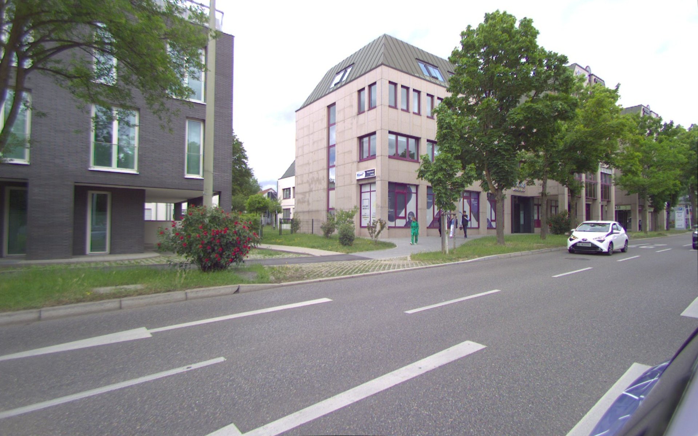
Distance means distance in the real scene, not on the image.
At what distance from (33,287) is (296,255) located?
33.3ft

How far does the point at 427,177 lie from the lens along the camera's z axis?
14731mm

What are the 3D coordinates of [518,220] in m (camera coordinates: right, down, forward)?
(17.02, 0.64, 35.20)

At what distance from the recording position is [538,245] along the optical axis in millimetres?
17132

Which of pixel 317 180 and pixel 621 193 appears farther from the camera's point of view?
pixel 621 193

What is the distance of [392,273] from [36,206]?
13426 millimetres

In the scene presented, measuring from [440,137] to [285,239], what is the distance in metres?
12.6

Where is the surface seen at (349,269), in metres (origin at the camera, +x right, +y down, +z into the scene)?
(0.16, 1.53, 10.26)

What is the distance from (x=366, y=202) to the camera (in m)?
25.3

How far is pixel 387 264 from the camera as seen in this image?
1140 cm

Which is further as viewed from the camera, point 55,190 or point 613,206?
point 613,206

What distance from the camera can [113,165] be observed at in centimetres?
1508

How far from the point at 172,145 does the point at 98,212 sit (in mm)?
4285

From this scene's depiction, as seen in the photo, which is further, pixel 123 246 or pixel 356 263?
pixel 123 246

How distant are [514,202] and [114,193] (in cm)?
3017

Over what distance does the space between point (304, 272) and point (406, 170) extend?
1684 cm

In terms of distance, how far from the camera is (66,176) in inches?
550

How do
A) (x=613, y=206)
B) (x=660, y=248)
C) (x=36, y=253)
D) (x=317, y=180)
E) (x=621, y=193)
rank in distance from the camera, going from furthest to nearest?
(x=621, y=193), (x=613, y=206), (x=317, y=180), (x=660, y=248), (x=36, y=253)

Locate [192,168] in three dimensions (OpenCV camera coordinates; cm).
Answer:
(-716, -205, 1700)

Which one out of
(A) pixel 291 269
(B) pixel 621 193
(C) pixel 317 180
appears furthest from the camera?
(B) pixel 621 193

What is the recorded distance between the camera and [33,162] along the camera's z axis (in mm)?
13432

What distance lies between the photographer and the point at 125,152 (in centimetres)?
1535

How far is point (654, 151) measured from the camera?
106 ft
